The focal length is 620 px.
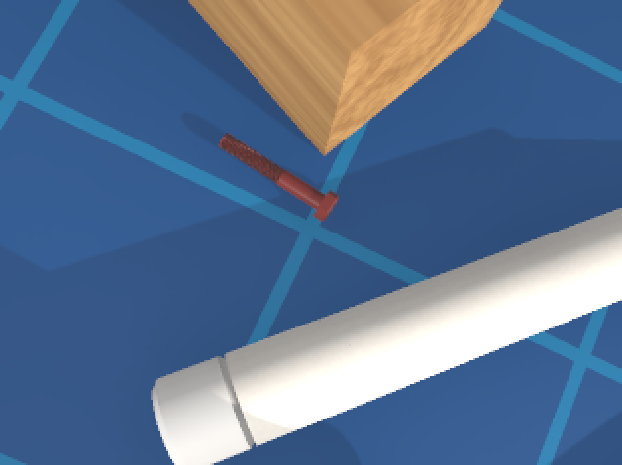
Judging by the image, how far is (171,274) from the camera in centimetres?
10.4

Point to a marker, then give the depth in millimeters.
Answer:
(432,325), 91 millimeters

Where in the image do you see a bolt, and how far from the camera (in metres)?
[280,177], 0.105 metres

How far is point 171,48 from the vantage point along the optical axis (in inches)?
4.42

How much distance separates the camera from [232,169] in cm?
10.9

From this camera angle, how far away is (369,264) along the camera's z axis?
107mm

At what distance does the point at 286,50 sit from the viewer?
0.299ft

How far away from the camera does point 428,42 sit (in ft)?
0.32

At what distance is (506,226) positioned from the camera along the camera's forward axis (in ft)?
0.36
